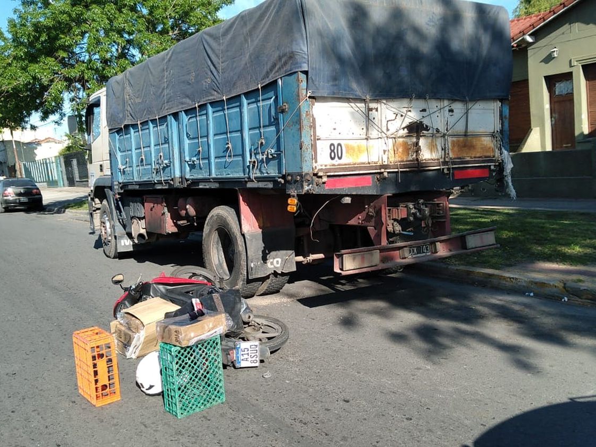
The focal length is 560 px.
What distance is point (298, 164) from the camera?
18.1 feet

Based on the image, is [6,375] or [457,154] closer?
[6,375]

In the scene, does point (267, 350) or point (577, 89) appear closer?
point (267, 350)

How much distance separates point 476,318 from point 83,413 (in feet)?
12.8

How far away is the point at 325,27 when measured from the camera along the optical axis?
5604 millimetres

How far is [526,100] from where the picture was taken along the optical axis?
17.0m

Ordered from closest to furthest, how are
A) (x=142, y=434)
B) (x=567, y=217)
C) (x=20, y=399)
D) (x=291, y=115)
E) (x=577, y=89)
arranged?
(x=142, y=434)
(x=20, y=399)
(x=291, y=115)
(x=567, y=217)
(x=577, y=89)

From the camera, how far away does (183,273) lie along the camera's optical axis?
23.4ft

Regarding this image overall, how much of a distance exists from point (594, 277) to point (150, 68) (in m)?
6.86

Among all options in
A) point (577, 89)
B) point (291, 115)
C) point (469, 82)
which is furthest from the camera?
point (577, 89)

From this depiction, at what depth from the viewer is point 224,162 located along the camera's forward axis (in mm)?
7035

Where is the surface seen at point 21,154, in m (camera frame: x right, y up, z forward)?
(-27.88, 6.93, 57.06)

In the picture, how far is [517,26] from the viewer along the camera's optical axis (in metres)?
17.8

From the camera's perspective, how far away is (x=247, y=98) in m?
6.48

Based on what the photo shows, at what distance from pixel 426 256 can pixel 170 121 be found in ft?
14.0

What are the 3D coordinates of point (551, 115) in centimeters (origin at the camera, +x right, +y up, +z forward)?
(727, 309, 1614)

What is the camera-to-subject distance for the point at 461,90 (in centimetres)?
655

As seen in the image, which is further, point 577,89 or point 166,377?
point 577,89

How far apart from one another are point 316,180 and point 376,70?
1.44m

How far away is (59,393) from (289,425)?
2016mm

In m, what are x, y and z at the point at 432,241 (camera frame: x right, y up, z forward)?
(1.47, -0.19, 6.17)

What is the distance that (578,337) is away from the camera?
5.23m

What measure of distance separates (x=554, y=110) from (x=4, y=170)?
61101 mm
